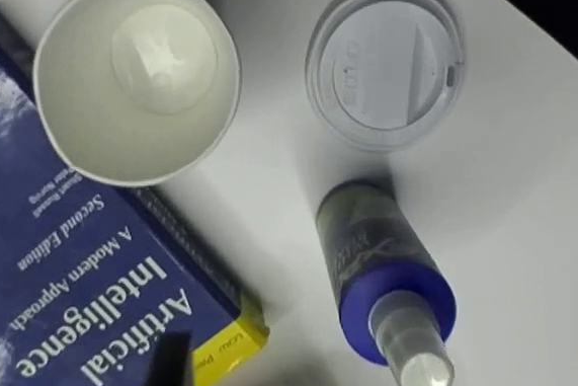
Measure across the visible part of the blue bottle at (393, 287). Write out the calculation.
Physical span ≈ 4.5 cm
Opposite edges: (340, 322), (434, 262)
Span in the image = √((434 - 340)² + (322 - 262)²) = 112 px
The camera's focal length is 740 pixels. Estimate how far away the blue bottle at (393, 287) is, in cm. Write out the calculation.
Distance = focal length · physical span / span in the image = 740 · 4.5 / 112 = 29.7 cm
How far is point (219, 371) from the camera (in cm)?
43.2
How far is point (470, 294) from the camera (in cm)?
46.2
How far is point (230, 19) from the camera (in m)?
0.40
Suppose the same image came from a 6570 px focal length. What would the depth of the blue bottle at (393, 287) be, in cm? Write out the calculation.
Distance = focal length · physical span / span in the image = 6570 · 4.5 / 112 = 264.0 cm
